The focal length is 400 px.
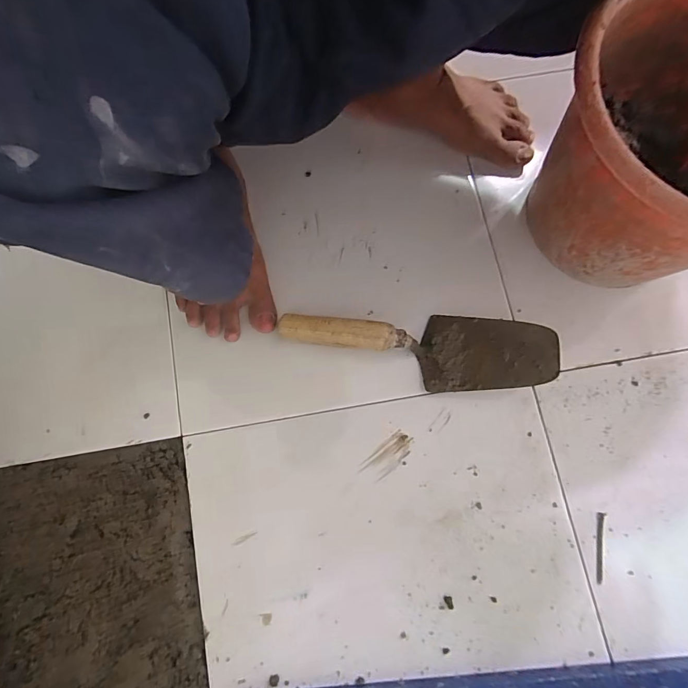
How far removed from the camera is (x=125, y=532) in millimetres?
398

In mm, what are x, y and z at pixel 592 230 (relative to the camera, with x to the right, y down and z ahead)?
(238, -107, 418)

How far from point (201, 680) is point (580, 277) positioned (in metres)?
0.604

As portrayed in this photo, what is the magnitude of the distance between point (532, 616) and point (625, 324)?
344 mm

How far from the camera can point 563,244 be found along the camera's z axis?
471mm

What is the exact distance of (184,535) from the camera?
40.6cm

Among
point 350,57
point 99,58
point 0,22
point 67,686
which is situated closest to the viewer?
point 0,22

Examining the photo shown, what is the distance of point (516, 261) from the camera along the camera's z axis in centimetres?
51.4

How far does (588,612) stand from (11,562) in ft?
1.977

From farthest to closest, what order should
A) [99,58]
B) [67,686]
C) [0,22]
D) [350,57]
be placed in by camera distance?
[67,686], [350,57], [99,58], [0,22]

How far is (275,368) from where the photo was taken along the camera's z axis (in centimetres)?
46.9

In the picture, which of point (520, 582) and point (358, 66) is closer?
point (358, 66)

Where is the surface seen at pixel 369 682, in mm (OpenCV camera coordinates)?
(24, 336, 375)

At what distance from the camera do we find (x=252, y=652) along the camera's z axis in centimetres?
37.7

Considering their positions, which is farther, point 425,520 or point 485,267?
point 485,267

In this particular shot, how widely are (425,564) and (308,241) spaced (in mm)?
392

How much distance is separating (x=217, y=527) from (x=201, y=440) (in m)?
0.096

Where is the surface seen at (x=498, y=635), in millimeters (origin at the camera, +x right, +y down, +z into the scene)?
(155, 296, 396)

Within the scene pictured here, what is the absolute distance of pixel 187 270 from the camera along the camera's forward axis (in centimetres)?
25.1

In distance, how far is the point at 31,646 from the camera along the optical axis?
365mm

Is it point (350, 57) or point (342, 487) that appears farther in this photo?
point (342, 487)

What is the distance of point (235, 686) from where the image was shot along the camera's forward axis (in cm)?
36.6

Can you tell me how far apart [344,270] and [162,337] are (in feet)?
0.764
